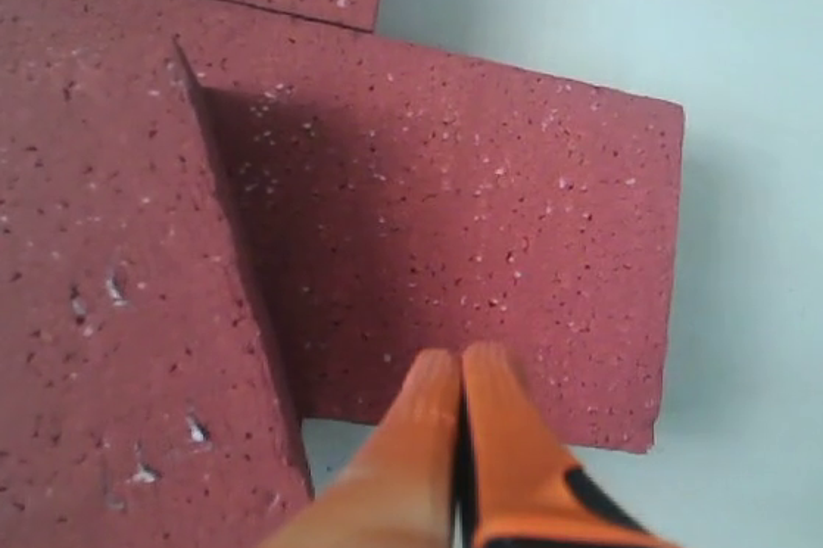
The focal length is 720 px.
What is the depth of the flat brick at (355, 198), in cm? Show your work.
Physical size ~ 11.6 cm
Endpoints: (311, 414), (388, 42)
Size in the image = sqrt((388 - 311)**2 + (414 - 42)**2) = 380 px
Distance from the camera = focal length * physical size / size in the image = 720 * 11.6 / 380 = 22.0 cm
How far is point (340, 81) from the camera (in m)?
0.225
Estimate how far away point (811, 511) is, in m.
0.300
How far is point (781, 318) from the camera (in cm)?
30.7
